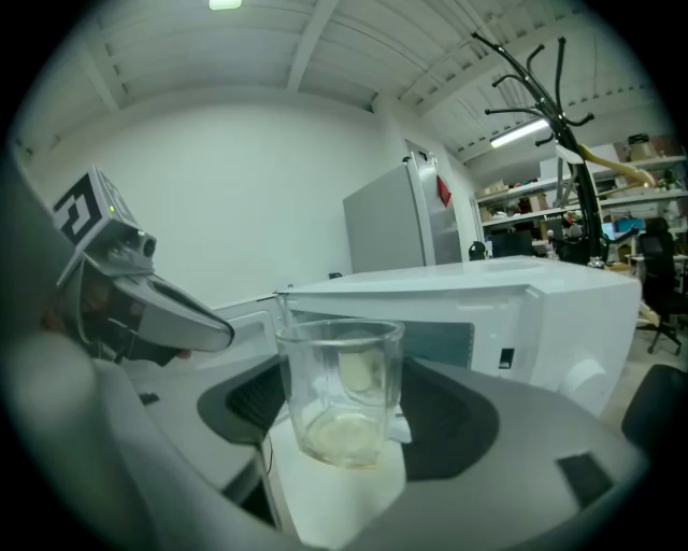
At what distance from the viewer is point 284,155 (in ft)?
3.119

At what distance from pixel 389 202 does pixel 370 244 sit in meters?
0.257

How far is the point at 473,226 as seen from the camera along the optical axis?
2.228 meters

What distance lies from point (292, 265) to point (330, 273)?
0.828 ft

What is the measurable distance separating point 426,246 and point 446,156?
6.599 ft

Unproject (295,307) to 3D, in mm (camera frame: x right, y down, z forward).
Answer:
(-84, 59, 275)

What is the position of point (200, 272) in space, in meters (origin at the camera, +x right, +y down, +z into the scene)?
(-0.782, -0.005, 0.721)

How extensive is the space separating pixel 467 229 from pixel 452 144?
66.60 inches

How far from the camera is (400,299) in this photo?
0.156m

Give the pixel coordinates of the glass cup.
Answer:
(338,386)

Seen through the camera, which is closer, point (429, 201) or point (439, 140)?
point (429, 201)

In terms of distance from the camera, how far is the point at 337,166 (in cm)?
113.1

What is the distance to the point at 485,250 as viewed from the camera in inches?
68.69

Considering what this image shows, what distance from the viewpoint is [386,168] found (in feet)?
4.487

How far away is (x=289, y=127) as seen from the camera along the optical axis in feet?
3.170

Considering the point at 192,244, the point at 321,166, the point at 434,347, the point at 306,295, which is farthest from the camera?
the point at 321,166

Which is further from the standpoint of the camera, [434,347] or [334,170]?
[334,170]

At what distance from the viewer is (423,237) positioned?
651mm
